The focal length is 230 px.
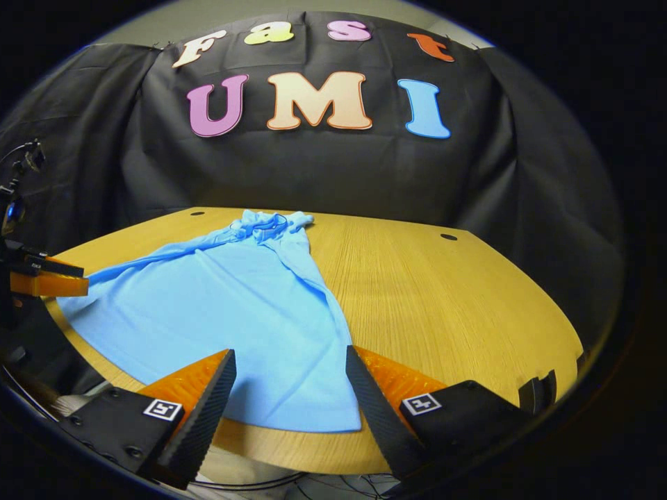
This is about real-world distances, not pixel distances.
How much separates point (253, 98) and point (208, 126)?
212mm

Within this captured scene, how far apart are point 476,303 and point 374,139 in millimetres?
625

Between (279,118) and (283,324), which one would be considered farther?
(279,118)

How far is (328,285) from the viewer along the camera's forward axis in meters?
0.305

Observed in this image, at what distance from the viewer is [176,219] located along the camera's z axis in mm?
606

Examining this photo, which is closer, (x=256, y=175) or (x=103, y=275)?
(x=103, y=275)

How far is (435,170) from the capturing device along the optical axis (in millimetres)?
671

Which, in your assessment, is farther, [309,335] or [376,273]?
[376,273]

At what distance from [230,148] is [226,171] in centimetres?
10.6

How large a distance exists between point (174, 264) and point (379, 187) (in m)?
0.659

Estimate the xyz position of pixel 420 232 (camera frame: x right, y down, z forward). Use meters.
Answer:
(0.260, -0.057, 0.624)

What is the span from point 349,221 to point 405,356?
53.0cm

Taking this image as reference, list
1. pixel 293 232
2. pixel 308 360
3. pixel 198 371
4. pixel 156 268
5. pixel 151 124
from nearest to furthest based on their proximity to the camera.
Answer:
pixel 198 371 → pixel 308 360 → pixel 156 268 → pixel 293 232 → pixel 151 124

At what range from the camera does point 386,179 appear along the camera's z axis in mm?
710

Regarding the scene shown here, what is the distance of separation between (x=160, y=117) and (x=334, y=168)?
2.725ft

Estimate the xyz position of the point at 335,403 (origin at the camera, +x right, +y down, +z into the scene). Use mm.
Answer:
(10, 140, 140)

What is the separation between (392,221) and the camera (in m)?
0.755

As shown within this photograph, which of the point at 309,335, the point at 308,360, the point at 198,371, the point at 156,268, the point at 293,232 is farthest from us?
the point at 293,232

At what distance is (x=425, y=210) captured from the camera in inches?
29.25

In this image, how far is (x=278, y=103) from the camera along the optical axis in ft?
1.996

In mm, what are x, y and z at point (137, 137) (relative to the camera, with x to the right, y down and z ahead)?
(-876, -640, 598)

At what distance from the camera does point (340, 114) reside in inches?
24.51

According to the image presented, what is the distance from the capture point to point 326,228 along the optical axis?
585 millimetres
